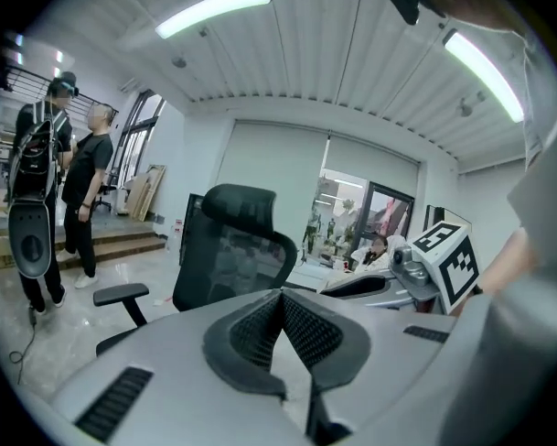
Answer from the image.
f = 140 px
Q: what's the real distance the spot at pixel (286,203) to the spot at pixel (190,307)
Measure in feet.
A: ~6.3 ft.
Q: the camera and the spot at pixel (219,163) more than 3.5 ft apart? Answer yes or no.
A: Yes.
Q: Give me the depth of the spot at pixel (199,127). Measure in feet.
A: ~7.1 ft.
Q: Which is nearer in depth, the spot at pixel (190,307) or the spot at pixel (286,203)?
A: The spot at pixel (190,307).
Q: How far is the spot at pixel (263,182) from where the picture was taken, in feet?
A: ~7.4 ft.
